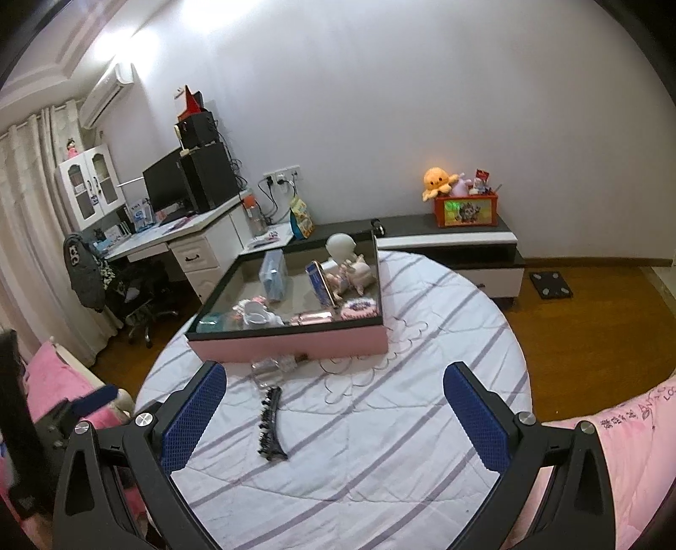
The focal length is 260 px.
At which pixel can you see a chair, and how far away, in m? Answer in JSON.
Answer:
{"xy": [127, 292], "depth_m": 1.451}

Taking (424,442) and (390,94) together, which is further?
(390,94)

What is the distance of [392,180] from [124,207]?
2.347m

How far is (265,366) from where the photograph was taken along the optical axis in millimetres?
309

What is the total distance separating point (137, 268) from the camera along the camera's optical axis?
1556 millimetres

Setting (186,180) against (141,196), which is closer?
(186,180)

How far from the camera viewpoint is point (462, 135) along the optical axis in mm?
1041

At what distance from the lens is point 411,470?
0.177 m

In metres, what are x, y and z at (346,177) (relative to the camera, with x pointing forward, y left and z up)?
(1.340, -0.076, 0.622)

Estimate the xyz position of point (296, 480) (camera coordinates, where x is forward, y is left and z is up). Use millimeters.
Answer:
(190, 33, -173)

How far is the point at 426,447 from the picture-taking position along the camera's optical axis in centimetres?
19.0

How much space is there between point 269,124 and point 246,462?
5.018 ft

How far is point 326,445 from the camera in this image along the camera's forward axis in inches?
8.56

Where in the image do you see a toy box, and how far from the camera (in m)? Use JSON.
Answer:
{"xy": [465, 210], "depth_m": 1.085}

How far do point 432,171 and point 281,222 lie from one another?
94.7 cm

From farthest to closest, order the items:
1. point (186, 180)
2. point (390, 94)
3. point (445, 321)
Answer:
point (186, 180)
point (390, 94)
point (445, 321)

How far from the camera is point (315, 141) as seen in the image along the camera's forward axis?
49.32 inches

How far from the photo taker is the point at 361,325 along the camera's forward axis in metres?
0.277

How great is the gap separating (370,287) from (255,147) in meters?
1.350

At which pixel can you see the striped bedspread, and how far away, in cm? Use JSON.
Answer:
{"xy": [380, 444], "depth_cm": 20.5}

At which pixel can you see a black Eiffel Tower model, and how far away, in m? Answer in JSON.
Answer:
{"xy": [271, 425], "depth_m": 0.242}

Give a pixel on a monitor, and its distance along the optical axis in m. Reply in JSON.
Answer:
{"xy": [178, 186], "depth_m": 1.402}
